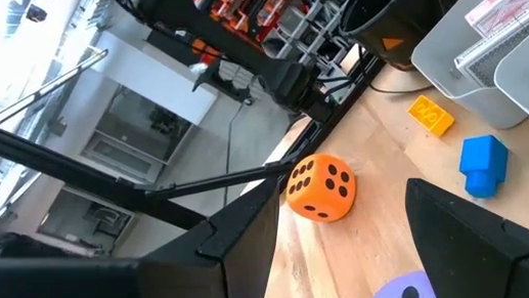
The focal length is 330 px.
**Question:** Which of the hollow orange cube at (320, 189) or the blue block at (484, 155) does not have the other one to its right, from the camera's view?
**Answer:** The blue block

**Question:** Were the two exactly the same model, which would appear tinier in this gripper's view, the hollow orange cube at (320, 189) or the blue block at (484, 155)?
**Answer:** The hollow orange cube

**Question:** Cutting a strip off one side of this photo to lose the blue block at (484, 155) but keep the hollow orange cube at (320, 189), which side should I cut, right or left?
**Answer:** Right

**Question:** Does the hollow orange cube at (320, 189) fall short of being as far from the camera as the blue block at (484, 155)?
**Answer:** No

